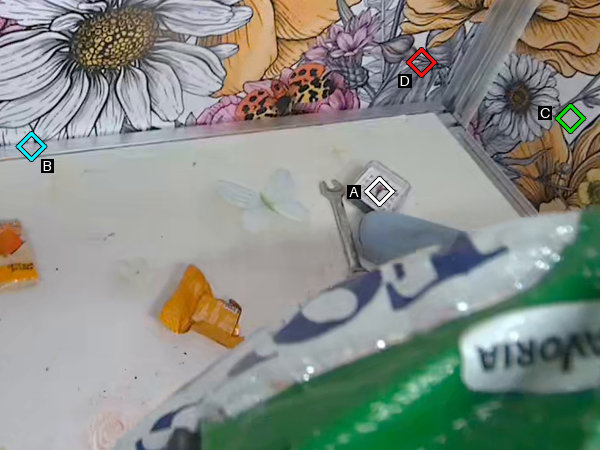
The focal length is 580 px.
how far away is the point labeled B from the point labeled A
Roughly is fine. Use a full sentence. The point labeled A and the point labeled B sit about 17 in from each other.
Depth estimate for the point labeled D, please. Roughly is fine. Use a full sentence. Relative to the camera, the point labeled D sits at a depth of 35 in.
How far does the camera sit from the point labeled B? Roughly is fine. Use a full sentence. Along the camera's viewing axis, the point labeled B is 26 in out.
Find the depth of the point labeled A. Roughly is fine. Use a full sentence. In camera coordinates, the point labeled A has a depth of 29 in.
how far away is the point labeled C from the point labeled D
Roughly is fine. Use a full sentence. The estimated distance from the point labeled C to the point labeled D is 8 in.
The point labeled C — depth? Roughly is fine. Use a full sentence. The camera sees the point labeled C at a depth of 33 in.
